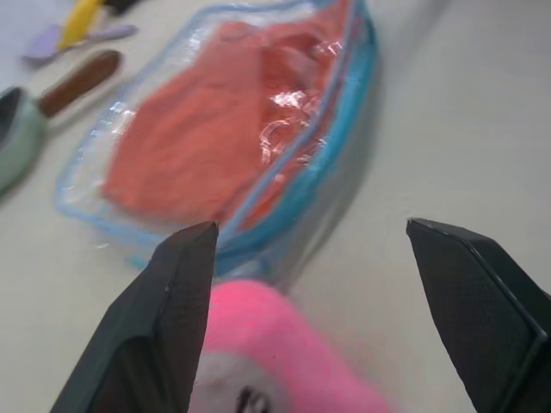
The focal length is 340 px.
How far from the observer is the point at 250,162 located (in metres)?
0.190

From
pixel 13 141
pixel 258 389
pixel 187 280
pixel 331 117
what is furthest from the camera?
pixel 13 141

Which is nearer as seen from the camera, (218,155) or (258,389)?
(258,389)

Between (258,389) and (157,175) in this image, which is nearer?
(258,389)

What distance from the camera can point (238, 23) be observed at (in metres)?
0.264

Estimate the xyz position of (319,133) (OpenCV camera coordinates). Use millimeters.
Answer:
(24, -40, 182)

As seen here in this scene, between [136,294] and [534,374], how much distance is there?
7.2 centimetres

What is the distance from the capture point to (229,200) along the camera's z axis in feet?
0.600

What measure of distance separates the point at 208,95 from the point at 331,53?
86 millimetres

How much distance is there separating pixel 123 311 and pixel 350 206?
150 millimetres

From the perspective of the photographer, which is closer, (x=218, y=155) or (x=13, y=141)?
(x=218, y=155)

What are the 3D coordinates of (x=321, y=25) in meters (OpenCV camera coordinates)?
(0.030, -0.119, 0.219)

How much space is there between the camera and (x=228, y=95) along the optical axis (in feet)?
0.733

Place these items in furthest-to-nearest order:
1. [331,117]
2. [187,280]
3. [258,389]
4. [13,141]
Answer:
1. [13,141]
2. [331,117]
3. [258,389]
4. [187,280]

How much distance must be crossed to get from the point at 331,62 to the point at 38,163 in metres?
0.368

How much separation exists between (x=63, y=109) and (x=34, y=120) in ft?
0.140

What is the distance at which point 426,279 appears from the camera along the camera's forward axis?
9.1cm

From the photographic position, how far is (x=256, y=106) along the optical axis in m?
0.209

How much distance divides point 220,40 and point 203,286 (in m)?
0.225

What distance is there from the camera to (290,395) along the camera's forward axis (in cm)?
12.2

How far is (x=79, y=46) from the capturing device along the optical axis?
0.568 meters

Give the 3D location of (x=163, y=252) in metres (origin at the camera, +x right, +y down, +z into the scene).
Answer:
(-0.025, 0.010, 0.075)

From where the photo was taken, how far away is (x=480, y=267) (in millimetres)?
68
